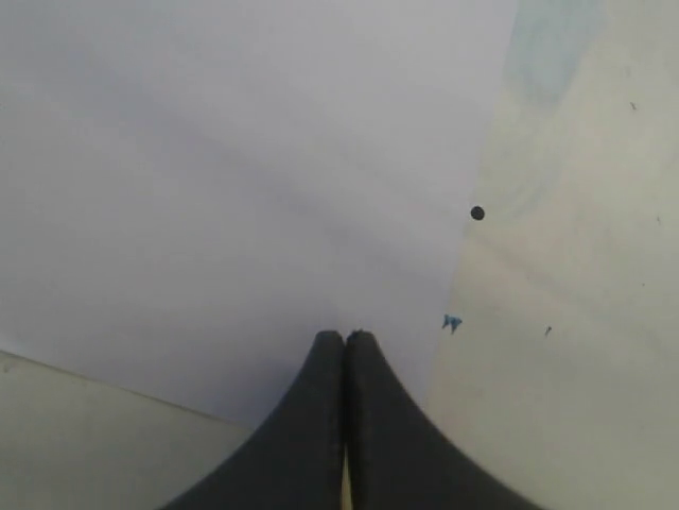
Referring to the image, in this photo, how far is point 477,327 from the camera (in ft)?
0.439

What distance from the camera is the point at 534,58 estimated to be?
0.164 meters

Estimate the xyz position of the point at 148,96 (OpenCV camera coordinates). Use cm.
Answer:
(-4.9, -3.4, 13.4)

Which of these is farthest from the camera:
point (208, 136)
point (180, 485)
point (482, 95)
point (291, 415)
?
point (482, 95)

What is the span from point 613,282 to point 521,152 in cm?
4.4

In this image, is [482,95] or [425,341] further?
[482,95]

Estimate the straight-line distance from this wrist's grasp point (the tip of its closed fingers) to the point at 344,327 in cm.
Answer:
1.1

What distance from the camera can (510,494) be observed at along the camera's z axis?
0.205 ft

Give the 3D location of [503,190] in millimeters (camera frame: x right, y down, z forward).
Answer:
(46, -11, 147)

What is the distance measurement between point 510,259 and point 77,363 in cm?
10.8

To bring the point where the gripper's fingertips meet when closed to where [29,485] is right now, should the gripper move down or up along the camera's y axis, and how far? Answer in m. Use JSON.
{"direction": "down", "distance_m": 0.019}

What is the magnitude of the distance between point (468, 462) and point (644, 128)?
0.139m

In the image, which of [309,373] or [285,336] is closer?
[309,373]

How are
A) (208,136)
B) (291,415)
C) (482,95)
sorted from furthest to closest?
(482,95)
(208,136)
(291,415)

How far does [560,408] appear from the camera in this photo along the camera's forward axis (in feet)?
0.434

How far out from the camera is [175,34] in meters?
0.141

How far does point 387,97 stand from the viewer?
0.487 feet

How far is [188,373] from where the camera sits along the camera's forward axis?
0.381 feet

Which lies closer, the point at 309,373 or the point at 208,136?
the point at 309,373

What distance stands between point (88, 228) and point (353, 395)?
0.242ft

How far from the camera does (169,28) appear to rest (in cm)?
14.2

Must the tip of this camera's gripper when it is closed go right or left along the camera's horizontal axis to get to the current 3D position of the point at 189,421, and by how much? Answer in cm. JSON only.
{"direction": "left", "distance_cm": 3.4}

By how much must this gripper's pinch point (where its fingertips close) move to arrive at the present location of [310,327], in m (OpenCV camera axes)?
(-0.008, -0.009, 0.005)

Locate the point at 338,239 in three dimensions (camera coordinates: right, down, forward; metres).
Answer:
(0.000, 0.002, 0.132)

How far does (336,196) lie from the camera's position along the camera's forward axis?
136 millimetres

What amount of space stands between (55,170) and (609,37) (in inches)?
6.74
